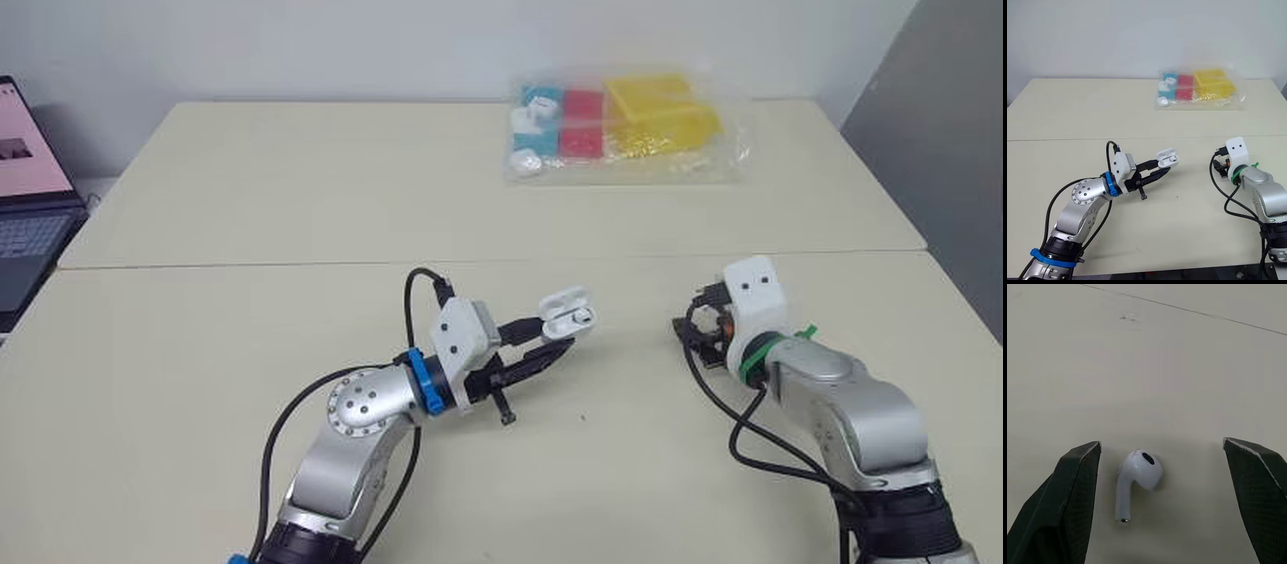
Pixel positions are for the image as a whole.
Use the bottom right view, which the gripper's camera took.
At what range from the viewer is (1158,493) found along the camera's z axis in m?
0.109

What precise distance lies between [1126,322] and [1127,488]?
0.115 m

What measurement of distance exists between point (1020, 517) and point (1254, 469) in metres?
0.067

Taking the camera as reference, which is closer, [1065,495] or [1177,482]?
[1065,495]

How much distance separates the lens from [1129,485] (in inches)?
4.13

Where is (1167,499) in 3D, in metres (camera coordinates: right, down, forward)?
(0.009, 0.033, 0.108)

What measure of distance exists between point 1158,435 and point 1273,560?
72mm

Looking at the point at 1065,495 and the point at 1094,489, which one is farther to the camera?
the point at 1094,489

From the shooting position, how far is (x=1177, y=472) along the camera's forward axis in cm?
11.5

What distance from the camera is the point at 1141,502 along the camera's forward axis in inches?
4.20

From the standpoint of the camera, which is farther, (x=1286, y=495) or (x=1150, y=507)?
(x=1150, y=507)

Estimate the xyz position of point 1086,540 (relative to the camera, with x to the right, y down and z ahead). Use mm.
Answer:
(-19, 36, 76)

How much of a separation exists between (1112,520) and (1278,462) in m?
0.066

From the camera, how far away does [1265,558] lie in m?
0.071

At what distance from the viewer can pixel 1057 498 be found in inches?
2.47

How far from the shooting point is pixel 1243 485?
3.33 inches

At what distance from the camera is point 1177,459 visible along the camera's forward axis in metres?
0.119

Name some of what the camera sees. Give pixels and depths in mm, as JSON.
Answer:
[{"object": "loose white earbud", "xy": [1138, 477], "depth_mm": 104}]
